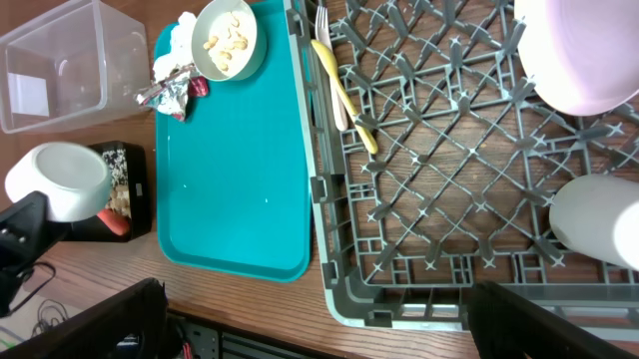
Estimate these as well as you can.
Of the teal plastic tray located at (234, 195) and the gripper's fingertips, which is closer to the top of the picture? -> The teal plastic tray located at (234, 195)
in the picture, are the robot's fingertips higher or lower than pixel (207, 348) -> Higher
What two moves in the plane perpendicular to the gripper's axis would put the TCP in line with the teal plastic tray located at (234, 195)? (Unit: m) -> 0.135 m left, 0.172 m down
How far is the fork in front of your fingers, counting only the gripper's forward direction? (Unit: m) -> About 0.379 m
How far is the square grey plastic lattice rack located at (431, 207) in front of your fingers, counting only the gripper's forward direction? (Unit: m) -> About 0.271 m
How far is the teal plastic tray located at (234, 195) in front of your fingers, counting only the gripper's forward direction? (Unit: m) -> About 0.390 m
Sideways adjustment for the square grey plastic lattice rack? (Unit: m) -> 0.137 m right
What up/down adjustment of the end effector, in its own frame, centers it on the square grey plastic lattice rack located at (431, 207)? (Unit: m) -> 0.124 m down
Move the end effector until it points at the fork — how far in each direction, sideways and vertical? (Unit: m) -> 0.005 m right, 0.066 m up
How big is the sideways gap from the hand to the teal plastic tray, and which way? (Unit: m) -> 0.135 m left
